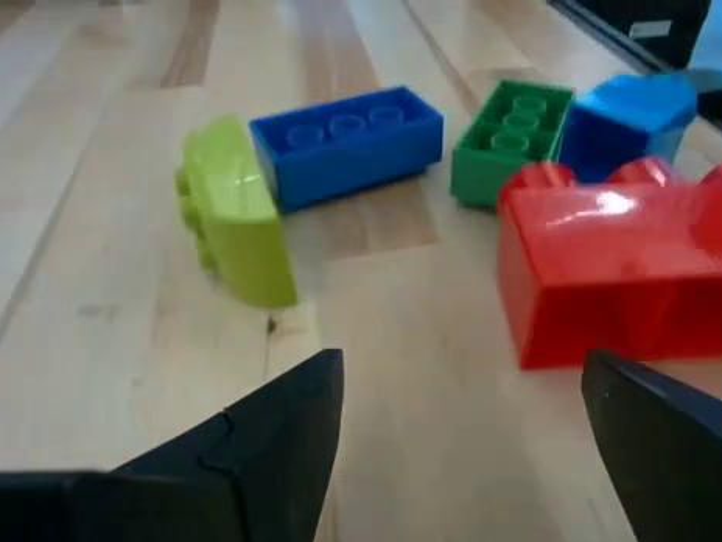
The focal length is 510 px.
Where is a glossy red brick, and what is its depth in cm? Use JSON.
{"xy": [694, 257], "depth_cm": 11.8}
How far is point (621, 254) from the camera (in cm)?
11.8
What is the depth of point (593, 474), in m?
0.113
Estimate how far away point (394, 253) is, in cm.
16.6
